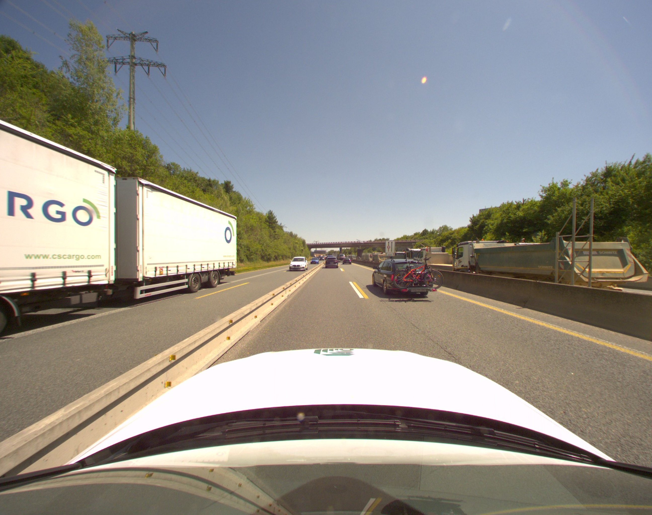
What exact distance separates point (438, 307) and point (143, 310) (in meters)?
8.61

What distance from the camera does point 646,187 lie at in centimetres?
2839

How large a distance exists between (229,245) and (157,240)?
5.67 metres

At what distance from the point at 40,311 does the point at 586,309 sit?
12077 mm

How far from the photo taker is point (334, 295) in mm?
9791

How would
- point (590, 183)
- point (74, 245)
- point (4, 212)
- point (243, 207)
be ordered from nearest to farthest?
point (4, 212)
point (74, 245)
point (590, 183)
point (243, 207)

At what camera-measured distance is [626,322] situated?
4913 millimetres

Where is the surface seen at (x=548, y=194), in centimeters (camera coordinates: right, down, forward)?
(3370, -943, 3764)

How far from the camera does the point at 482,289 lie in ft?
31.8

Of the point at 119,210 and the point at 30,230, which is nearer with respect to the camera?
the point at 30,230

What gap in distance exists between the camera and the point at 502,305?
24.1 ft

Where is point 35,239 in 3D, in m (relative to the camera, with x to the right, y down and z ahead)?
(-5.97, -0.33, 4.93)

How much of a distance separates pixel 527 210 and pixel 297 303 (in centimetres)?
5040

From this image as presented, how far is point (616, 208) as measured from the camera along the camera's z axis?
29030 mm

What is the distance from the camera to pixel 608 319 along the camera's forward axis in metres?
5.22

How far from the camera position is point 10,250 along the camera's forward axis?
14.9ft

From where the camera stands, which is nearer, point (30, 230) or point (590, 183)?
point (30, 230)

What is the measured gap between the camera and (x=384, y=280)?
9.89 metres

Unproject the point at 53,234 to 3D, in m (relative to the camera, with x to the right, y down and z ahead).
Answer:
(-5.96, -0.46, 5.24)

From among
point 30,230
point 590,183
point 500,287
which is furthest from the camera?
point 590,183

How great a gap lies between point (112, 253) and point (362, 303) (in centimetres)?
728

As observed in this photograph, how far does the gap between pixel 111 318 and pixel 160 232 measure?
134 inches

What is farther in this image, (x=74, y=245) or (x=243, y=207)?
(x=243, y=207)
